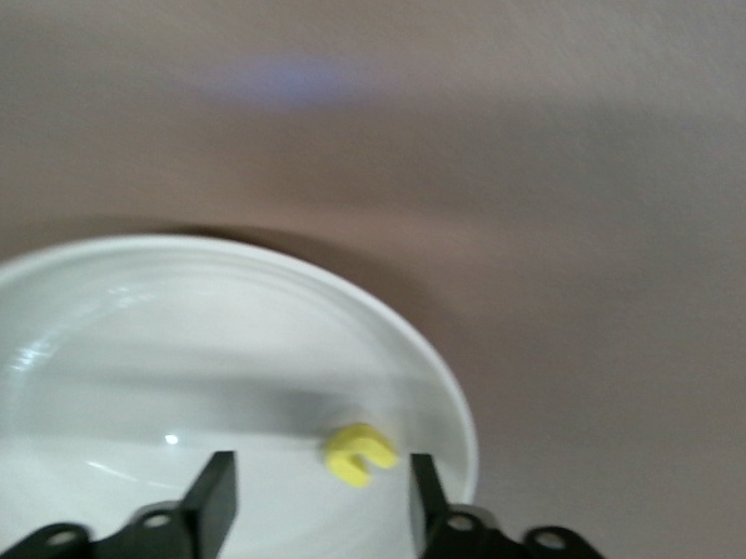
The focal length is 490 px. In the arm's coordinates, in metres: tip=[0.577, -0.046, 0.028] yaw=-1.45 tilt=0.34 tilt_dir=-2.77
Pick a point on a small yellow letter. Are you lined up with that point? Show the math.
Small yellow letter: pixel (361, 454)
Spot straight below the gripper: (322, 424)
Error right in the picture ≈ 0.014 m
Error up in the picture ≈ -0.016 m
Picture right, in the arm's axes = (cos(yaw), sin(yaw)) = (cos(-1.45), sin(-1.45)) = (0.121, -0.993)
Picture up, in the arm's axes = (-sin(yaw), cos(yaw)) = (0.993, 0.121)
Move = error right × picture right + error up × picture up = 0.014 × (0.121, -0.993) + (-0.016) × (0.993, 0.121) = (-0.014, -0.016) m
Target = tip + move = (0.577, -0.046) + (-0.014, -0.016) = (0.563, -0.062) m
Length of the move = √((-0.014)² + (-0.016)²) = 0.021 m
Lined up (within 0.02 m)? 0.021 ≥ 0.02, so no
